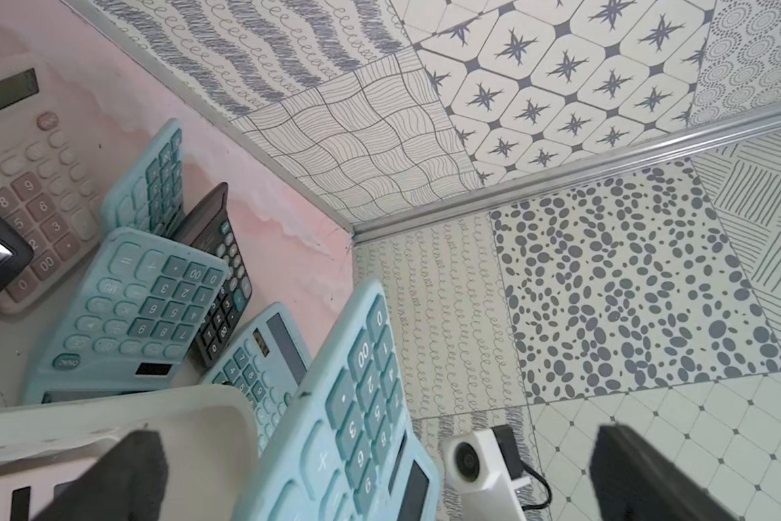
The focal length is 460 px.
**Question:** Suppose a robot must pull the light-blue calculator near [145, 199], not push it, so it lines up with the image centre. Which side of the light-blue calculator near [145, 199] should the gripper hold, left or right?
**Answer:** right

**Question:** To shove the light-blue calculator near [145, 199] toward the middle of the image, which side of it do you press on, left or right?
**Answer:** left

